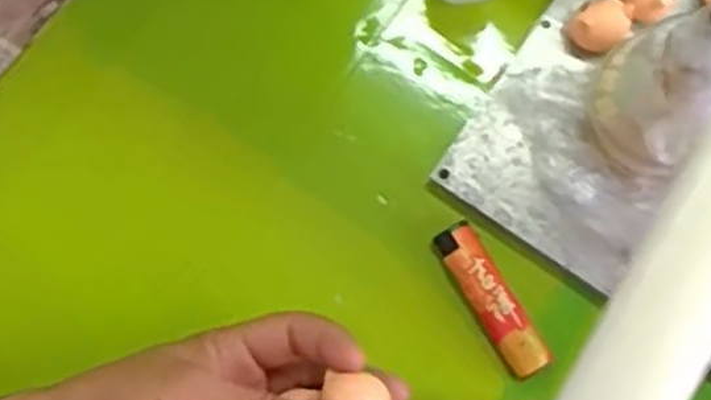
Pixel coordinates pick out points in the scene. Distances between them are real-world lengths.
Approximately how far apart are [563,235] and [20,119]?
279mm

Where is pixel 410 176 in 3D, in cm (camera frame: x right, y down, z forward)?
(2.8, -1.2, 48.0)

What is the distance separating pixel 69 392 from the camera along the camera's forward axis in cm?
38.5

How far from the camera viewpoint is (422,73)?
1.605ft

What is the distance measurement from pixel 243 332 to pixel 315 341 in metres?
0.035

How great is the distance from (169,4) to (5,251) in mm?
152

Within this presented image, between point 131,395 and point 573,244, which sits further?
point 573,244

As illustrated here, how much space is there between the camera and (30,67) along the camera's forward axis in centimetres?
49.0

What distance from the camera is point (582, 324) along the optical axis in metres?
0.464

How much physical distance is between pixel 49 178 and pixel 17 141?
0.080 feet

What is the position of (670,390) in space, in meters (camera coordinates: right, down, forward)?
(0.056, 0.034, 0.167)

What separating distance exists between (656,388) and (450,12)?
0.396m

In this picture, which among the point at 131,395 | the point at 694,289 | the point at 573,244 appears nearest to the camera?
the point at 694,289

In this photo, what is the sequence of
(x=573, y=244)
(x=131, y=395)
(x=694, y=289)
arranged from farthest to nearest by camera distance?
(x=573, y=244) > (x=131, y=395) > (x=694, y=289)

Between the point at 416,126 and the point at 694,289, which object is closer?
the point at 694,289

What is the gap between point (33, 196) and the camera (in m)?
0.482

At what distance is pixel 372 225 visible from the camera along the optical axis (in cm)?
48.1

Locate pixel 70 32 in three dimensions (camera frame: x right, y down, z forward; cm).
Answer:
(-14.8, -8.7, 49.5)

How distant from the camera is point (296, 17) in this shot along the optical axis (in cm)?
49.8

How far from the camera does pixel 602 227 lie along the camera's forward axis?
0.456 metres

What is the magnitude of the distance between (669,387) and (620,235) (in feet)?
0.987

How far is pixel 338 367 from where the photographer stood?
384 millimetres

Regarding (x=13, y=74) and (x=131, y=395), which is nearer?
(x=131, y=395)
